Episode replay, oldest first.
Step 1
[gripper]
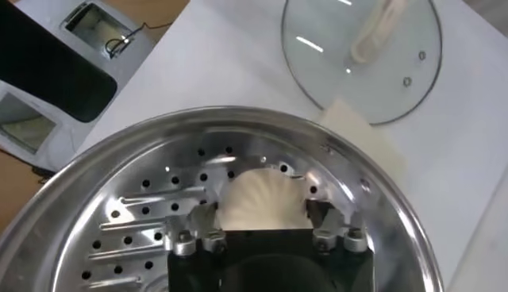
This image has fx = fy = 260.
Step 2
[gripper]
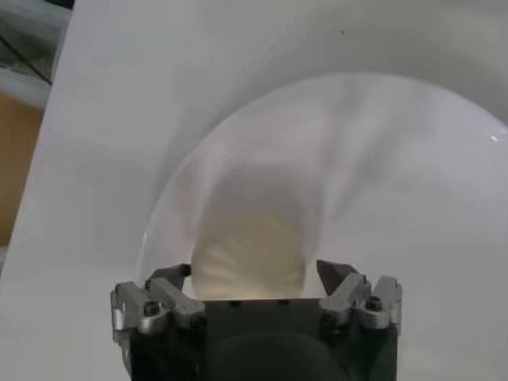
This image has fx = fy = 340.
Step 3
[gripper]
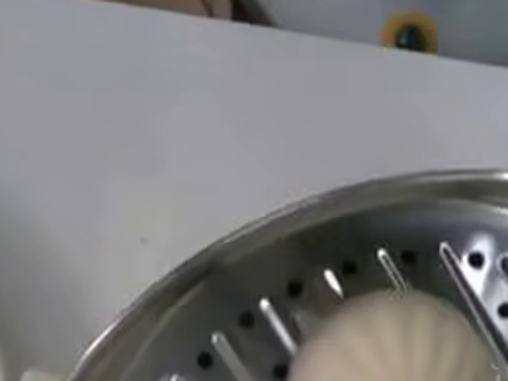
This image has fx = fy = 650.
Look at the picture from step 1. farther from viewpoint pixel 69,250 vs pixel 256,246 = Pixel 69,250.
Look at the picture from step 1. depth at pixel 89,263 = 0.241 m.
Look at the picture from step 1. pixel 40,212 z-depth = 0.215 m.
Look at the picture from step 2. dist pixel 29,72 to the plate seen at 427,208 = 0.906 m.
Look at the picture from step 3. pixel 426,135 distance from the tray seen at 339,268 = 0.186 m.
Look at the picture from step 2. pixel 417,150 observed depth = 0.256 m.
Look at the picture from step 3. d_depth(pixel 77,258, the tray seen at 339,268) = 0.164 m.
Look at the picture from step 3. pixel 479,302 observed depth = 0.247 m.
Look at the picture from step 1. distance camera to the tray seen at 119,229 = 0.245 m.
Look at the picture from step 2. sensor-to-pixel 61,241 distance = 0.255 m.
